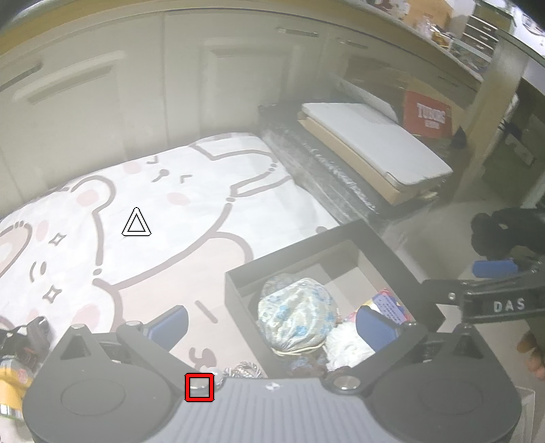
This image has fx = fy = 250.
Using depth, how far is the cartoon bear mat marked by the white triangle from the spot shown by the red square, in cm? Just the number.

34.5

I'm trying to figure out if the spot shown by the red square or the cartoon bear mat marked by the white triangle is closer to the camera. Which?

spot shown by the red square

